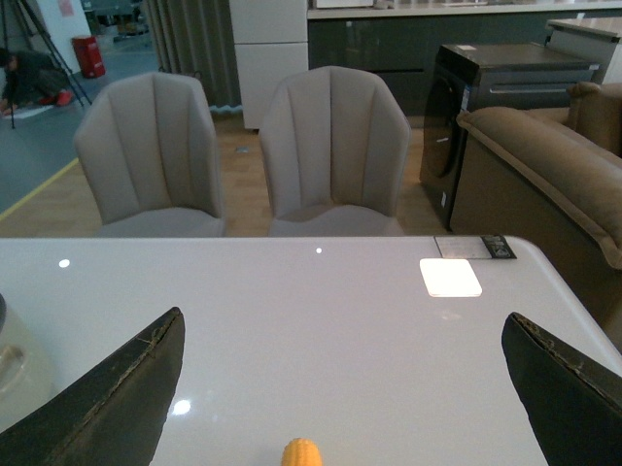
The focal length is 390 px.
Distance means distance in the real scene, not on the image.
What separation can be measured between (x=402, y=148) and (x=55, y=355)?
1.043 m

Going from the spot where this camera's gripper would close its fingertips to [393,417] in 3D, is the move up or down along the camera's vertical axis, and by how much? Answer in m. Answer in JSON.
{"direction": "down", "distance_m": 0.191}

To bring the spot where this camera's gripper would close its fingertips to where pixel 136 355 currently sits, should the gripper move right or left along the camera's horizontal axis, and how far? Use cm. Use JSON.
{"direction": "left", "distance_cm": 4.4}

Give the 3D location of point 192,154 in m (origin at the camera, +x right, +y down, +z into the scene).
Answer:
(-0.401, -0.282, 1.310)

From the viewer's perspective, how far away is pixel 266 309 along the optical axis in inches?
24.27

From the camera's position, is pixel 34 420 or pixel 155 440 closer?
pixel 34 420

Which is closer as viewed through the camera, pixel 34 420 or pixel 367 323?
pixel 34 420

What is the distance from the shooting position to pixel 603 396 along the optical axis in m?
0.070

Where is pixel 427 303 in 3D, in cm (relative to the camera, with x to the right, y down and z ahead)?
(18.6, 10.6, 62.1)

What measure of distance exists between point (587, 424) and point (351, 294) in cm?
57.1

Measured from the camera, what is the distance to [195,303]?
629mm

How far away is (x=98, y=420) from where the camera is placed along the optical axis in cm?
6.6

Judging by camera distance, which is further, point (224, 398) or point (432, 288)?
point (432, 288)

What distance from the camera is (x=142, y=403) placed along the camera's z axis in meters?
0.079

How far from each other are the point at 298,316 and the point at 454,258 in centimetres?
31.3

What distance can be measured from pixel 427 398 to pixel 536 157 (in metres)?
1.087

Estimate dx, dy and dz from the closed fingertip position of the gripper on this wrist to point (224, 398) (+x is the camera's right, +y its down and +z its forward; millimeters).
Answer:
(-115, 177, 377)

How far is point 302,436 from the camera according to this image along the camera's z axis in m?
0.434

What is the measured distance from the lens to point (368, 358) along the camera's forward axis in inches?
20.83

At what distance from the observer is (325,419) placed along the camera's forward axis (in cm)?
45.2

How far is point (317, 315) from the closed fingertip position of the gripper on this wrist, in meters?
0.513

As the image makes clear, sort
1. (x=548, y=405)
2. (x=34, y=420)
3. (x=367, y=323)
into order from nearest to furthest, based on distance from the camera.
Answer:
(x=34, y=420), (x=548, y=405), (x=367, y=323)

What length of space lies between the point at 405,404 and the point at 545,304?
31.4 centimetres

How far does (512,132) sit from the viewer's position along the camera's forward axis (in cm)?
142.1

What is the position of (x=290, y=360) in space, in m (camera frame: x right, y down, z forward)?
(-0.029, 0.168, 0.529)

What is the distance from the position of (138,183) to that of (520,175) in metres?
1.359

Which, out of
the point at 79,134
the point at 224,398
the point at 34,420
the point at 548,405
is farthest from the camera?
the point at 79,134
